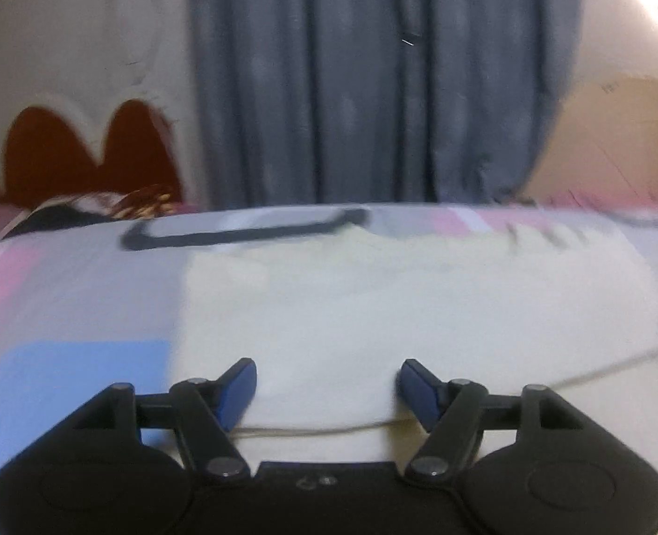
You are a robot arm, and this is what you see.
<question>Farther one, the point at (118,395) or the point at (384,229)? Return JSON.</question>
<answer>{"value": "point at (384,229)"}</answer>
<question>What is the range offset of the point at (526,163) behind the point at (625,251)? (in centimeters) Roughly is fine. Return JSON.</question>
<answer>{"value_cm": 78}</answer>
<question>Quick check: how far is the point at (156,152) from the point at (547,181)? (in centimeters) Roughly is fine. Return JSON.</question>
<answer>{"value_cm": 146}</answer>
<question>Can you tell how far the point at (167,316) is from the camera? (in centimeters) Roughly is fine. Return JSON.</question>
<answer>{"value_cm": 21}</answer>
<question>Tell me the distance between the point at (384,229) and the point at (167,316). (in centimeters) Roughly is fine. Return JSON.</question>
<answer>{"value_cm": 19}</answer>
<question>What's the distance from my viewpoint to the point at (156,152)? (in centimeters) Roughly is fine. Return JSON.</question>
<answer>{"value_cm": 108}</answer>
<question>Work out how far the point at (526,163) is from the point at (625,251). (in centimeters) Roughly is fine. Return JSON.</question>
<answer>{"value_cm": 94}</answer>
